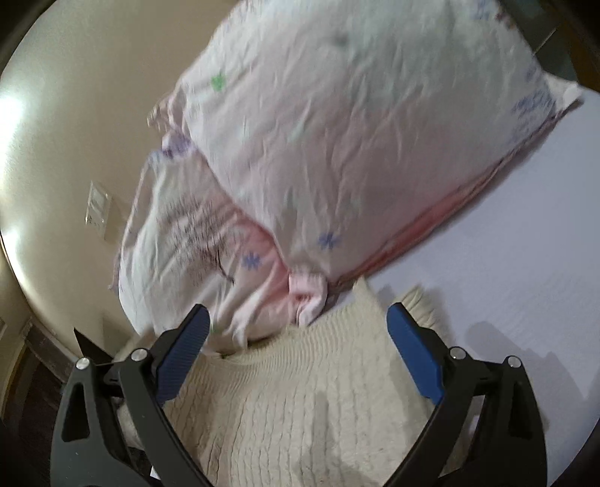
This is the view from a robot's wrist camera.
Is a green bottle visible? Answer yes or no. No
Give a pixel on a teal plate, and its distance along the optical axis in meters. This photo doesn't show any teal plate.
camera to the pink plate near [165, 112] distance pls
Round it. I don't see any pink plate in this image.
Point to a large pink pillow, then give the depth in meters. [356, 131], 0.17 m
